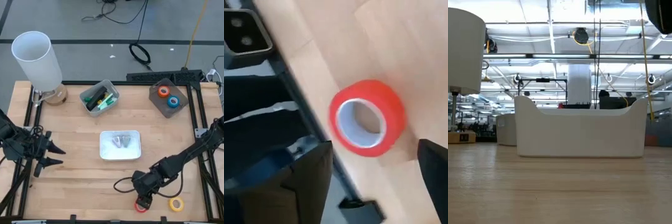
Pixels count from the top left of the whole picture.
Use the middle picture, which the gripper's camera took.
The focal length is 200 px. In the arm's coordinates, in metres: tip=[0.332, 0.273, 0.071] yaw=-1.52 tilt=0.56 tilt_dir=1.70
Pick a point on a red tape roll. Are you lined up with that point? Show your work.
Red tape roll: pixel (367, 118)
Going straight down, the gripper lands at: (413, 108)
Error right in the picture ~ -0.040 m
Error up in the picture ~ -0.017 m
Picture right, in the arm's axes = (cos(yaw), sin(yaw)) = (cos(-1.52), sin(-1.52)) = (0.051, -0.999)
Picture up, in the arm's axes = (-sin(yaw), cos(yaw)) = (0.999, 0.051)
Move = error right * picture right + error up * picture up = -0.040 * (0.051, -0.999) + (-0.017) * (0.999, 0.051) = (-0.019, 0.039) m
Target = tip + move = (0.332, 0.273) + (-0.019, 0.039) = (0.313, 0.312) m
Length of the move = sqrt((-0.019)**2 + 0.039**2) = 0.043 m
Lined up (within 0.02 m)? 0.043 >= 0.02, so no
